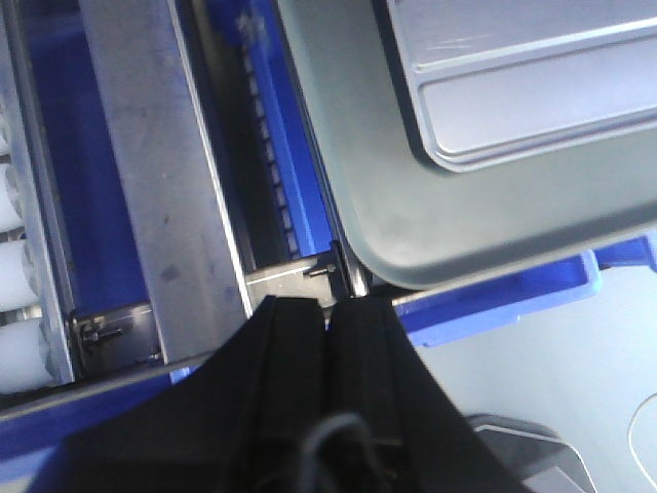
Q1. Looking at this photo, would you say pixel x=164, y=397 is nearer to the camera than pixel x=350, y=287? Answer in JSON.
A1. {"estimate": true}

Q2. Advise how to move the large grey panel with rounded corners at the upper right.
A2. Grip its edge and keep it level.

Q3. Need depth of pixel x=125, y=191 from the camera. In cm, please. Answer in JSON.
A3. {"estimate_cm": 21.0}

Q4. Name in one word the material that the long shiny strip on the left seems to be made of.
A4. Metal

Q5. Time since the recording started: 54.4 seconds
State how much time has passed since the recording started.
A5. 54.4 seconds have passed since the recording started.

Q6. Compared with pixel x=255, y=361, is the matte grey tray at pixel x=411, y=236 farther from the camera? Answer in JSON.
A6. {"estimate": true}

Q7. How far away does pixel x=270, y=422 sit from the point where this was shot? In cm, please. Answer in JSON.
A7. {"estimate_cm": 7.4}

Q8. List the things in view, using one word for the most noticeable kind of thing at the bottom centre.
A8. Gripper

